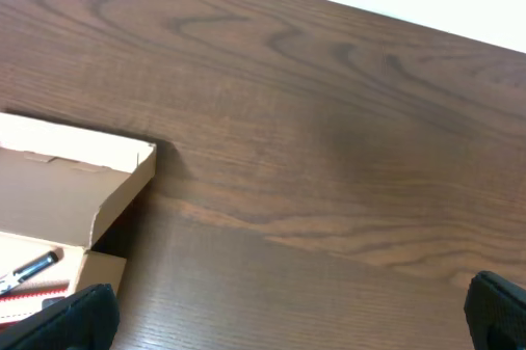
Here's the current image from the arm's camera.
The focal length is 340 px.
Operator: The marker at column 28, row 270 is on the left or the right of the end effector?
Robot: left
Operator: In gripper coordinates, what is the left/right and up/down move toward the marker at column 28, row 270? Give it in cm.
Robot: left by 26.2 centimeters and down by 15.4 centimeters
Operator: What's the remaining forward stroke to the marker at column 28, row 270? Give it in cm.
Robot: 20.6 centimeters
